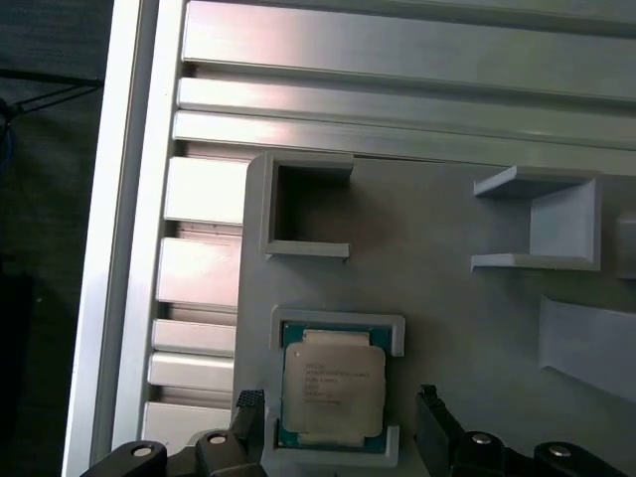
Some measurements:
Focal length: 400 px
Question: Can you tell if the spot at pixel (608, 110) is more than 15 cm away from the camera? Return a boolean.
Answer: true

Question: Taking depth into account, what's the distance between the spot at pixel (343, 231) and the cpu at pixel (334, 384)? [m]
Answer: Approximately 0.068 m.

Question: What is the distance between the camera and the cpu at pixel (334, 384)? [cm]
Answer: Its depth is about 16.7 cm.

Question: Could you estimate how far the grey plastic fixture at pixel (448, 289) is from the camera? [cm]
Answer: 18.4 cm or so.

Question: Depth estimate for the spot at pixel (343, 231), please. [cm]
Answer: I'd say 18.5 cm.

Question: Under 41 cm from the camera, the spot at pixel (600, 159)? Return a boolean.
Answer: true

